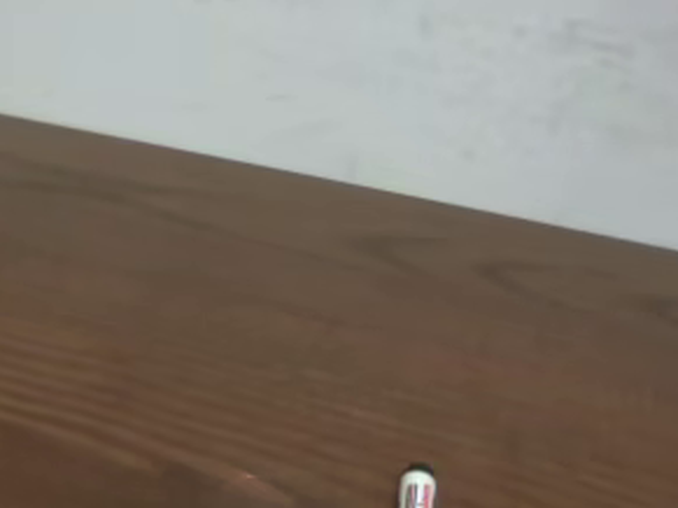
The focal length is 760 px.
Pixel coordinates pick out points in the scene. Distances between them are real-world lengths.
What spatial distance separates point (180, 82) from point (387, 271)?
0.838 feet

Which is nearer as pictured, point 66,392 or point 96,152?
point 66,392

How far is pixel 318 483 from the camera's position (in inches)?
13.23

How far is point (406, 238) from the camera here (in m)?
0.568

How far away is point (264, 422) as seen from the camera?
1.201 ft

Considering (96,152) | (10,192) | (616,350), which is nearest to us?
(616,350)

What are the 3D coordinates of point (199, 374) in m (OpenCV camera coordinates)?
(-0.074, 0.063, 0.392)

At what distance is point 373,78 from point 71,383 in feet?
1.136

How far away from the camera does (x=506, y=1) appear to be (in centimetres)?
55.7

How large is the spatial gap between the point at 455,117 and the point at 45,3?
35.4cm

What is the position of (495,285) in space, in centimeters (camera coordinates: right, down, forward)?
(10.6, 2.2, 52.5)

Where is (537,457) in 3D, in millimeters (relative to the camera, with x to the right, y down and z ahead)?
(97, 101, 375)

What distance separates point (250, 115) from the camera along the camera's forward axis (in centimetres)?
63.6

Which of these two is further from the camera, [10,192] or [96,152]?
[96,152]

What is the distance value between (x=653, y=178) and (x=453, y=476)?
1.128 ft

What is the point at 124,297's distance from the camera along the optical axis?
44.8 centimetres

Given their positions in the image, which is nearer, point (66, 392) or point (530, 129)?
point (66, 392)

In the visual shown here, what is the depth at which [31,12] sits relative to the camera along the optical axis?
2.084 feet

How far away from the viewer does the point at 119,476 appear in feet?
1.050

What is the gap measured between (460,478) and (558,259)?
0.262 m

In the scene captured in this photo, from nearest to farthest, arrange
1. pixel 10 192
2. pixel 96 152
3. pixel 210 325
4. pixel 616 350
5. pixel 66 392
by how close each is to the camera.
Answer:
pixel 66 392 < pixel 210 325 < pixel 616 350 < pixel 10 192 < pixel 96 152

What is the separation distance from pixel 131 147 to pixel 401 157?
9.21 inches

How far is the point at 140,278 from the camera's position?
1.541 feet
